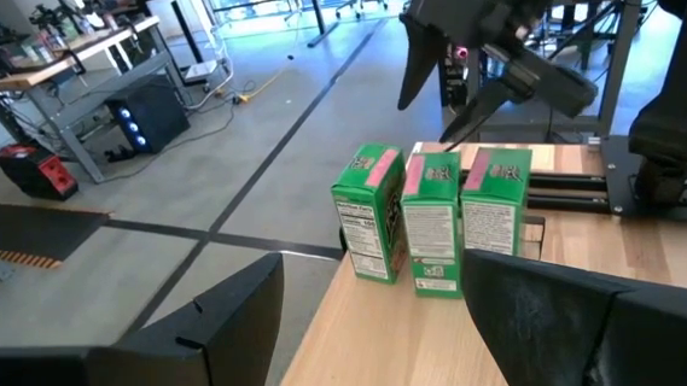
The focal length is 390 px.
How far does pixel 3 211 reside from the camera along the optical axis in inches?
115.02

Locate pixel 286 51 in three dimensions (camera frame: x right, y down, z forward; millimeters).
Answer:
(-651, -1618, 4479)

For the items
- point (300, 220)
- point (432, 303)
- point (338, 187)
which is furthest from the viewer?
point (300, 220)

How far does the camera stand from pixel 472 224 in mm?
309

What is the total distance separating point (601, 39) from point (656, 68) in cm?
36.6

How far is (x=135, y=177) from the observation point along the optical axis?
9.426 ft

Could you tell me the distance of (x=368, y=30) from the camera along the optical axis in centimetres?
454.3

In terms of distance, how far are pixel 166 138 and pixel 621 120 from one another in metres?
3.136

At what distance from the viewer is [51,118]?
2.694 meters

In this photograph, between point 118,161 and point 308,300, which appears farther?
point 118,161

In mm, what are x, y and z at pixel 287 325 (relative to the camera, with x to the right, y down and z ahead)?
(-225, 534, 1561)

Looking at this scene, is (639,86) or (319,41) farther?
(319,41)

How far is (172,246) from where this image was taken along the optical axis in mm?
2134

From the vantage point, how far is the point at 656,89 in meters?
2.283

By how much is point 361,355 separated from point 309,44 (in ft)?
15.142

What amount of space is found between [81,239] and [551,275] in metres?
2.875

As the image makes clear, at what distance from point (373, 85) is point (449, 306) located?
3.115 metres

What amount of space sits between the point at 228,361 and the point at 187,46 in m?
5.181

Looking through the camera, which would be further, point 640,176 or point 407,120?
point 407,120

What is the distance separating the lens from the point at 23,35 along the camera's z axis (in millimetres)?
2811

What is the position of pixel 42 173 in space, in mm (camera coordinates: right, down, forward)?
(-2175, -144, 2749)

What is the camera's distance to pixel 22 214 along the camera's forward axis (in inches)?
111.00

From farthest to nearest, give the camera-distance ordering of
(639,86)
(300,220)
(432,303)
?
(639,86) > (300,220) > (432,303)
